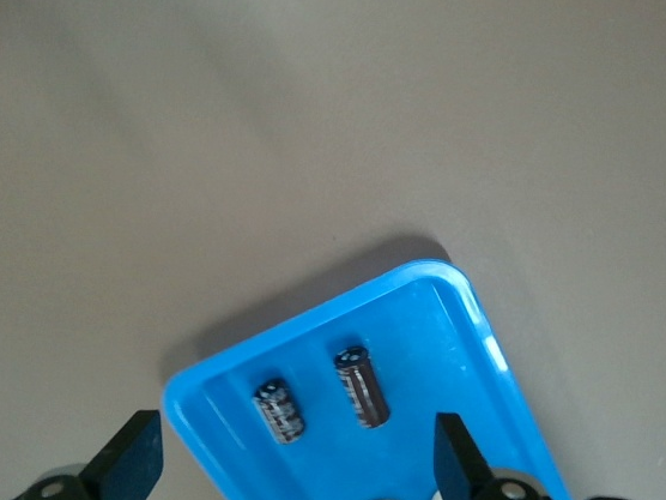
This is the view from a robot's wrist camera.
### Would the capacitor near (353, 367) make it through a 0.01 metres-wide passage?
(A) Yes
(B) No
B

### Depth reading at the capacitor near (353, 367)?
(A) 0.359 metres
(B) 0.173 metres
A

### Next: overall length of the capacitor near (353, 367).
(A) 0.067 metres
(B) 0.041 metres
A

